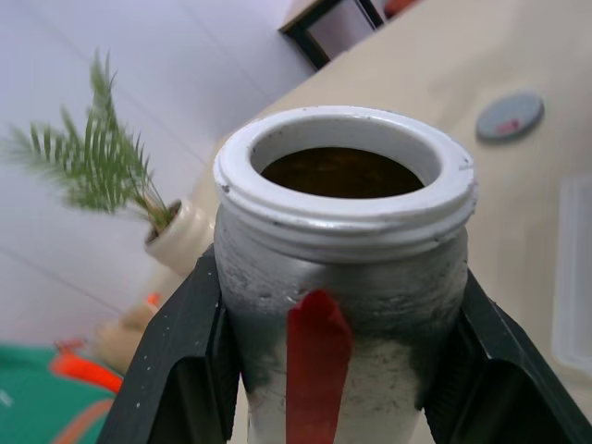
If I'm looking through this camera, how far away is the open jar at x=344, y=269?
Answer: Approx. 5.3 cm.
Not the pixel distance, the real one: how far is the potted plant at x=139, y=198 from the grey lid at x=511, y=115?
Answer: Approx. 43.2 cm.
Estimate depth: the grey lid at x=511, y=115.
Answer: Approx. 32.9 cm.
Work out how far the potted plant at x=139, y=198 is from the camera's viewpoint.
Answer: Approx. 47.7 cm.
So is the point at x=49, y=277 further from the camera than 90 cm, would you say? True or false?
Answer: False.
